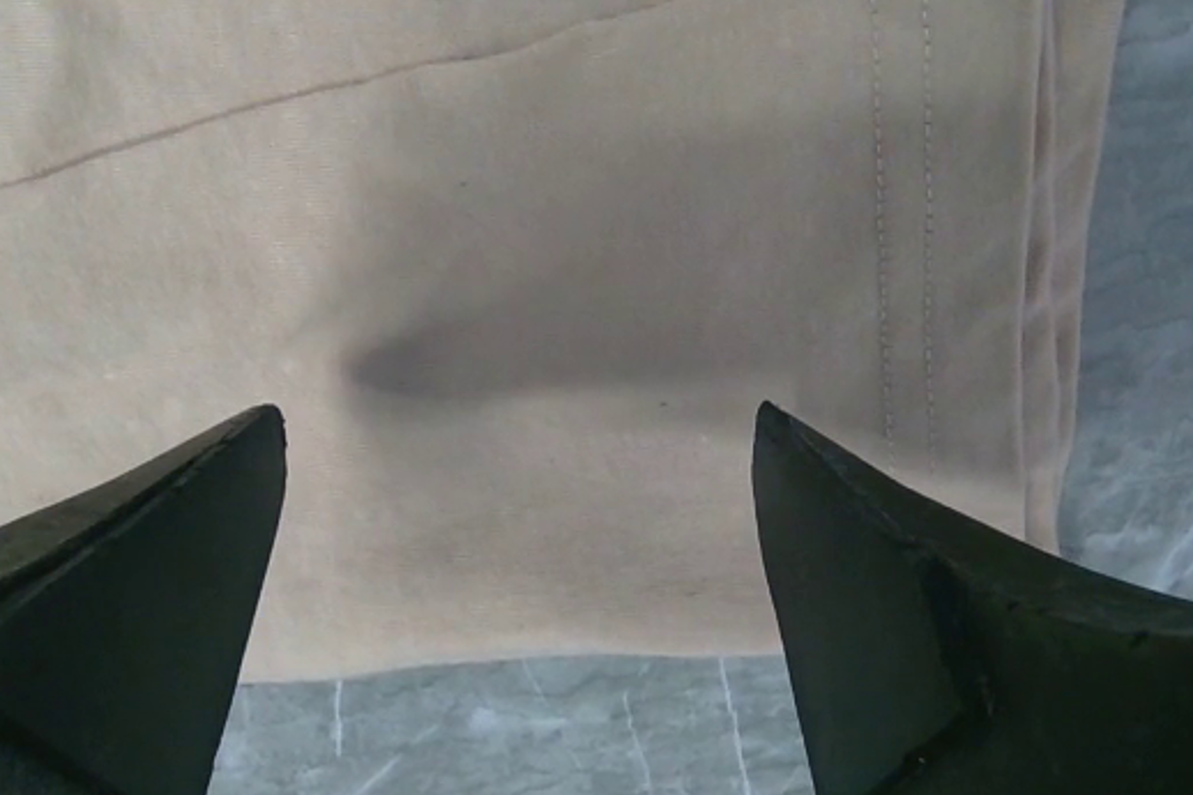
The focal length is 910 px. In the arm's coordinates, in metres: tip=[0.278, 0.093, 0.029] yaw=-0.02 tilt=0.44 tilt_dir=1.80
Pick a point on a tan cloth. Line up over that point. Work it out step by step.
Tan cloth: at (120, 190)
Spot straight below the gripper: (529, 374)
Offset right in the picture ≈ -0.072 m
Offset up in the picture ≈ 0.033 m
Picture right, in the arm's axes = (cos(yaw), sin(yaw)) = (cos(-0.02), sin(-0.02)) = (1.000, -0.020)
Picture up, in the arm's axes = (-sin(yaw), cos(yaw)) = (0.020, 1.000)
Move = offset right · picture right + offset up · picture up = -0.072 · (1.000, -0.020) + 0.033 · (0.020, 1.000) = (-0.071, 0.034) m
New position = tip + move = (0.278, 0.093) + (-0.071, 0.034) = (0.207, 0.127) m
Length of the move = √((-0.071)² + 0.034²) = 0.079 m
Lined up before the move (within 0.02 m)? 0.079 ≥ 0.02, so no
